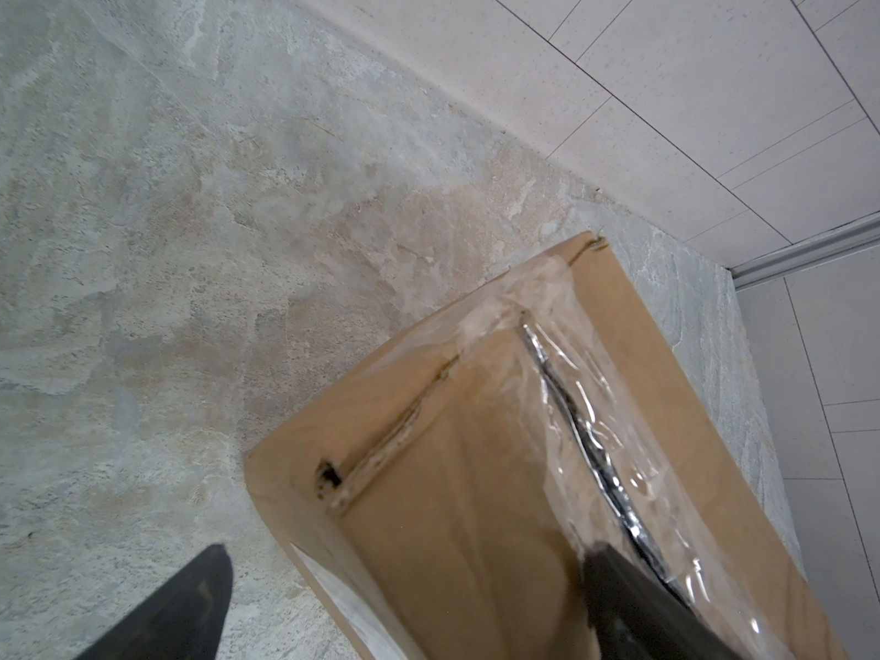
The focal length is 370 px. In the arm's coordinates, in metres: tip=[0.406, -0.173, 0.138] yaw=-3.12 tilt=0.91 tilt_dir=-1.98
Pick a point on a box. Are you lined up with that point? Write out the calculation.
Box: pixel (428, 514)
Going straight down, the gripper lands at: (401, 565)
Error right in the picture ≈ -0.009 m, ignoring height (the point only appears right of the landing spot because of the viewpoint)
Error up in the picture ≈ 0.012 m
Picture right, in the arm's axes = (cos(yaw), sin(yaw)) = (cos(-3.12), sin(-3.12)) = (-1.000, -0.022)
Picture up, in the arm's axes = (-sin(yaw), cos(yaw)) = (0.022, -1.000)
Move = error right × picture right + error up × picture up = -0.009 × (-1.000, -0.022) + 0.012 × (0.022, -1.000) = (0.009, -0.012) m
New position = tip + move = (0.406, -0.173) + (0.009, -0.012) = (0.415, -0.185) m
Distance to move = √(0.009² + (-0.012)²) = 0.015 m
Lined up (within 0.02 m)? 0.015 < 0.02, so yes
